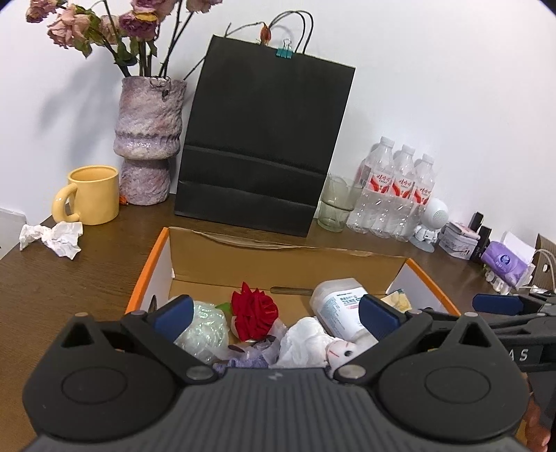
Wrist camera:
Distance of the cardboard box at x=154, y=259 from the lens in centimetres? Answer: 21.5 cm
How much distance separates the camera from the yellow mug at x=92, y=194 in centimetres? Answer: 32.6 cm
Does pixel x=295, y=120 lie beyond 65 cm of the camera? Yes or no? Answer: no
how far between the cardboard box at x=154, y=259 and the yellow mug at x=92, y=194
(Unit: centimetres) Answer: 22.5 cm
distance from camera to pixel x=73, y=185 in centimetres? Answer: 30.3 cm
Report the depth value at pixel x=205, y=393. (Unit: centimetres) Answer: 5.0 cm
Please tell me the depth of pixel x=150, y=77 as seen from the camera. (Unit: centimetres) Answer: 33.4 cm
